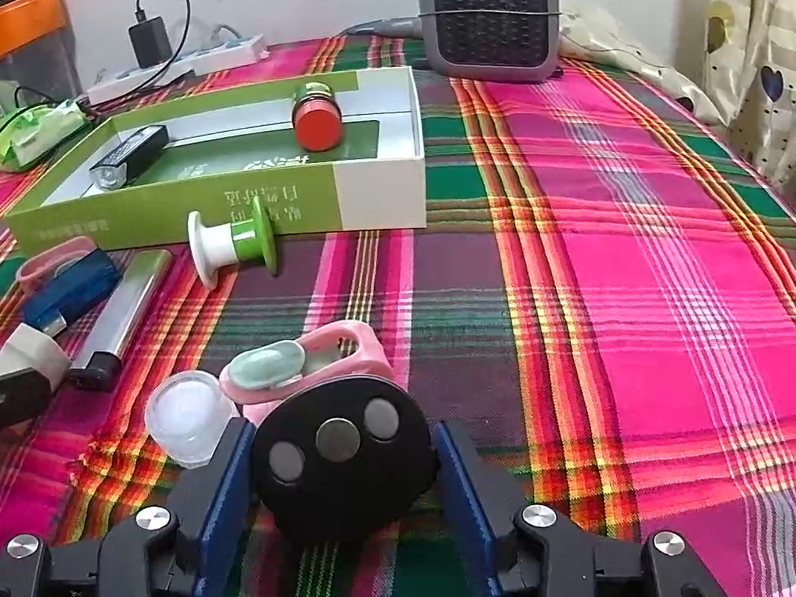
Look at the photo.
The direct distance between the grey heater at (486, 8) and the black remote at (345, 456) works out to 348 mm.
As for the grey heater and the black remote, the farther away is the grey heater.
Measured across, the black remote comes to 45 mm.
